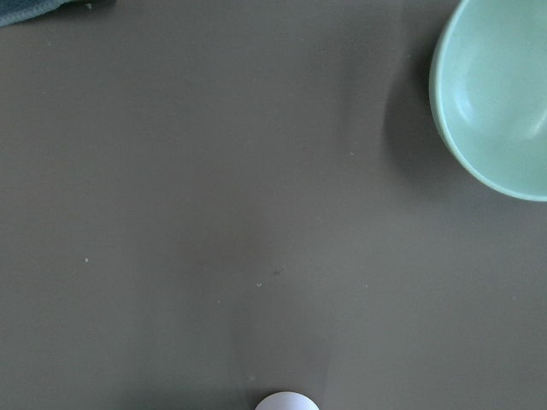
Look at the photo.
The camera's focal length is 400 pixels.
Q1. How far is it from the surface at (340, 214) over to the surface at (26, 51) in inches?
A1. 9 inches

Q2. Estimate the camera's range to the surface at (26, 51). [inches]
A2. 10 inches

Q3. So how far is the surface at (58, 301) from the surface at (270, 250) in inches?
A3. 7 inches

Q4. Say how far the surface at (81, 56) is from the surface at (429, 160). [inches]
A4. 10 inches

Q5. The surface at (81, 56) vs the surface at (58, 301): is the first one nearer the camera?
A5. Yes

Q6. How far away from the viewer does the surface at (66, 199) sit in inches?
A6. 11 inches

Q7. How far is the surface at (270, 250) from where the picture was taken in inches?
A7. 11 inches

